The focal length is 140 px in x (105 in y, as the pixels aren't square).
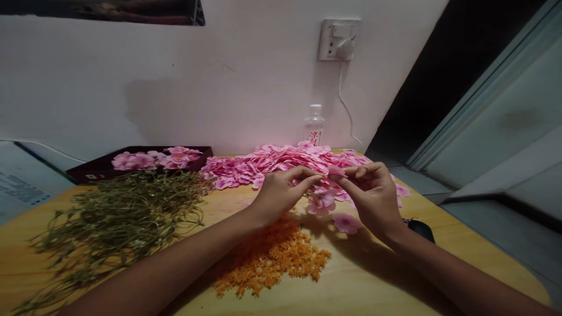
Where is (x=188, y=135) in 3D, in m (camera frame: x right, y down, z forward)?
(-0.325, -0.111, 0.467)

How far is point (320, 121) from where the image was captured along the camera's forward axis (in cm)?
41.1

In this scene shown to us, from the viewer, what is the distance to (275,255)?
208 mm

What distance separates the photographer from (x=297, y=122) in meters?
0.470

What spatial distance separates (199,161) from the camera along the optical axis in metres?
0.411

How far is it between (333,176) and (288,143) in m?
0.333

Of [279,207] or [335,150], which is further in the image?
[335,150]

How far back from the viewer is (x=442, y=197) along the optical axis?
1167 millimetres

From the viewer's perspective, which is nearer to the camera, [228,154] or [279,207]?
[279,207]

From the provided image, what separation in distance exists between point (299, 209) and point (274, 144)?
310 millimetres

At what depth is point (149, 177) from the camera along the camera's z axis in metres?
0.320

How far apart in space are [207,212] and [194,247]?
0.149m

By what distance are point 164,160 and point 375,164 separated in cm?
53.8

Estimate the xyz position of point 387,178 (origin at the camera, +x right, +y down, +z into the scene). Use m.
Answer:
(0.132, 0.032, 0.178)

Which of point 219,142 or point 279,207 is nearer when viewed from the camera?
point 279,207

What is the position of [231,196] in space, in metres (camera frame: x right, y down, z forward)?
(-0.130, 0.117, 0.338)

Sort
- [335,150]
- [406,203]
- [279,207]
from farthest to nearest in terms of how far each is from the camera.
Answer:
1. [335,150]
2. [406,203]
3. [279,207]

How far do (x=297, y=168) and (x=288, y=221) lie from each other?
158 mm

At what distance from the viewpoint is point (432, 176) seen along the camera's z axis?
1268 mm

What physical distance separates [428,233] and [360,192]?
195 mm

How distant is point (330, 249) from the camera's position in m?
0.225

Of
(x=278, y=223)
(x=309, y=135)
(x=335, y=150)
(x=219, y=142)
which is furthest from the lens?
(x=335, y=150)

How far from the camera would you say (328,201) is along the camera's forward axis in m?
0.211
